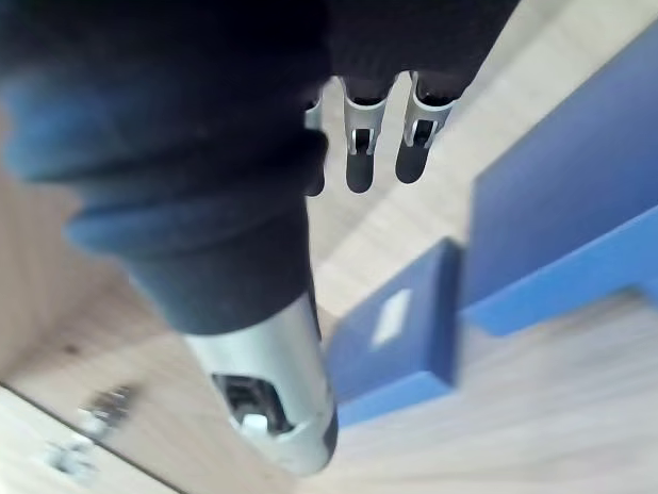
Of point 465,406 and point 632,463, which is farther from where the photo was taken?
point 465,406

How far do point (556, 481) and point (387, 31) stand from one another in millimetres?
236

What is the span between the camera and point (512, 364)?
0.256 metres

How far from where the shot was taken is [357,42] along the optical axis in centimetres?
6.5

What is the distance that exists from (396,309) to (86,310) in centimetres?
44.0

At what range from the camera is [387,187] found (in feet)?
1.428

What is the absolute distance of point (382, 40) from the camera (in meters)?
0.066

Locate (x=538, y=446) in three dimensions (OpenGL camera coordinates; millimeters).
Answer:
(131, -125, -196)

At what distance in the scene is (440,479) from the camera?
24.7 centimetres

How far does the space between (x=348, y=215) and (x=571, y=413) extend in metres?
0.347

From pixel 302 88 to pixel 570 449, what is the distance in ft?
0.780

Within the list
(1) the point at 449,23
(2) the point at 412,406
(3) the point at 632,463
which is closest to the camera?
(1) the point at 449,23

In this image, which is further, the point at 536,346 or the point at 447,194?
the point at 447,194

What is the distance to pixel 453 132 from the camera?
369mm

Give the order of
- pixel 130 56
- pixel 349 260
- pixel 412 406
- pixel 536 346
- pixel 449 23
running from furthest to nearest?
pixel 349 260 → pixel 412 406 → pixel 536 346 → pixel 449 23 → pixel 130 56

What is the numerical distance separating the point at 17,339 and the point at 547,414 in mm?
499

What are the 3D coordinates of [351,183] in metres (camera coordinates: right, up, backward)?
(0.013, 0.036, -0.185)

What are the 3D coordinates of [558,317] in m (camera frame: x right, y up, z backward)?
(0.174, -0.054, -0.243)

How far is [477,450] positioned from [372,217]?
1.015 ft

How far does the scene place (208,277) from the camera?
0.047 metres

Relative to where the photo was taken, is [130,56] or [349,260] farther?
[349,260]

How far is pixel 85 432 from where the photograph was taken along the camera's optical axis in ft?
1.242

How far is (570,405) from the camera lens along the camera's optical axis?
0.195 metres
